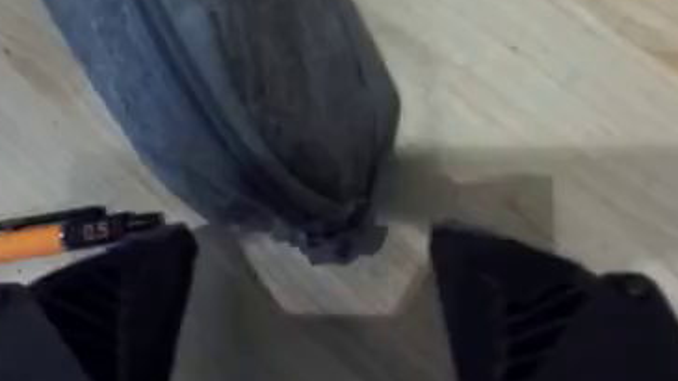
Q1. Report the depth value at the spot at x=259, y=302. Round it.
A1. 23 centimeters

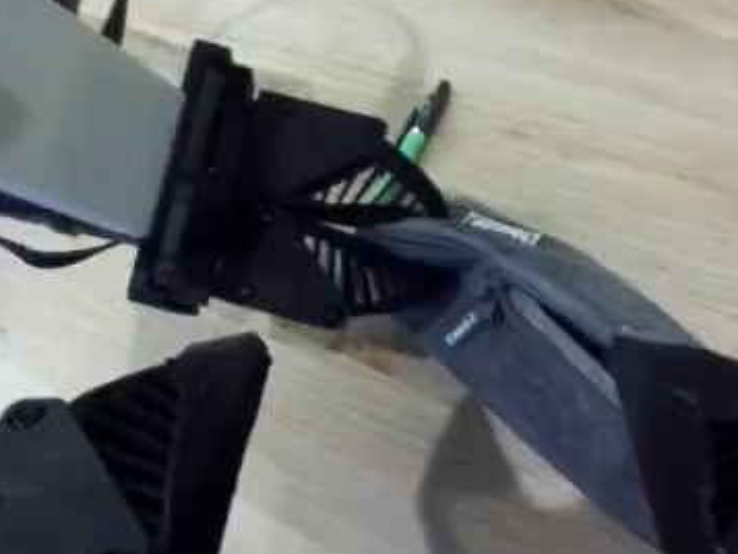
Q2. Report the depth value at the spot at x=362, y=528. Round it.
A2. 38 centimeters

